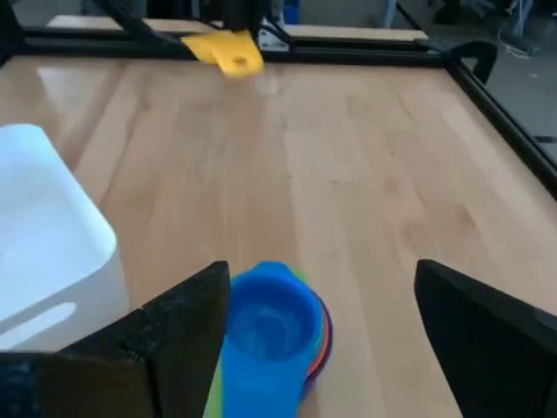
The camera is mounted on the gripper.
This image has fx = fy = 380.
* **the spot at column 43, row 23 depth from viewpoint (mm):** 661
* **the spot at column 410, row 151 observed depth (mm):** 473
* **deeper of the spot at column 419, row 280 and the spot at column 374, row 216:** spot at column 374, row 216
* **range the spot at column 419, row 280 to the spot at column 46, row 152 (mm):** 323
* **range to the spot at column 532, row 116 (mm):** 2306
* **est. distance the spot at column 374, row 216 to the spot at column 532, row 116 (mm):** 2498
* **the spot at column 262, row 192 range from camera (mm):** 404
